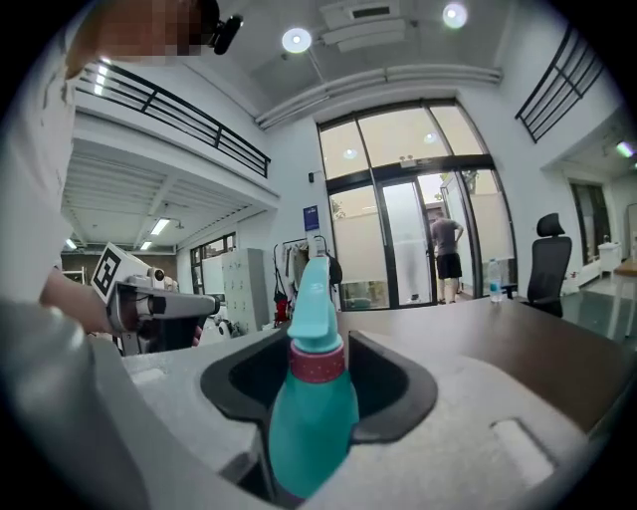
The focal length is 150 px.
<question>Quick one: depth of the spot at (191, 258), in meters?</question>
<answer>about 4.65m</answer>
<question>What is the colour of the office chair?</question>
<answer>Black</answer>
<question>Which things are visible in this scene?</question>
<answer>The scene contains a spray bottle, a table, an office chair, a clothes rack, lockers, glass doors and people.</answer>
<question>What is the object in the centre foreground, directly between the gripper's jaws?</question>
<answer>It is a spray bottle.</answer>
